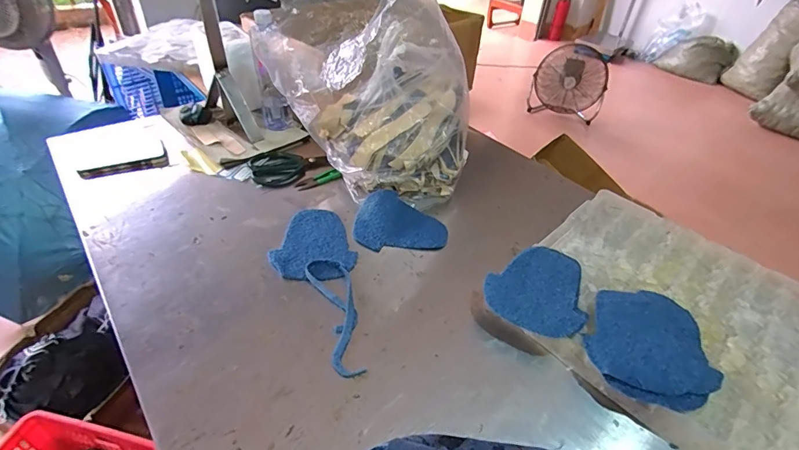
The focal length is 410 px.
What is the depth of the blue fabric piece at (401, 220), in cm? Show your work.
Opposite edges: (352, 228), (447, 228)
Real size ≈ 15.7 cm
Size in pixels = 447 - 352 = 95 px
Distance = focal length × real size / size in pixels = 410 × 15.7 / 95 = 67.8 cm
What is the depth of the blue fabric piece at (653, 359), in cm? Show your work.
Opposite edges: (596, 294), (719, 388)
Real size ≈ 19.2 cm
Size in pixels = √((719 - 596)² + (388 - 294)²) = 155 px
Distance = focal length × real size / size in pixels = 410 × 19.2 / 155 = 50.8 cm
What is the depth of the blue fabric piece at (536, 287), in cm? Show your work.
Opposite edges: (483, 291), (579, 291)
Real size ≈ 13.1 cm
Size in pixels = 579 - 483 = 96 px
Distance = focal length × real size / size in pixels = 410 × 13.1 / 96 = 55.9 cm
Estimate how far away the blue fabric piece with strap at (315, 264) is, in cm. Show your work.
Opposite edges: (284, 235), (365, 370)
Real size ≈ 22.5 cm
Size in pixels = √((365 - 284)² + (370 - 235)²) = 157 px
Distance = focal length × real size / size in pixels = 410 × 22.5 / 157 = 58.8 cm
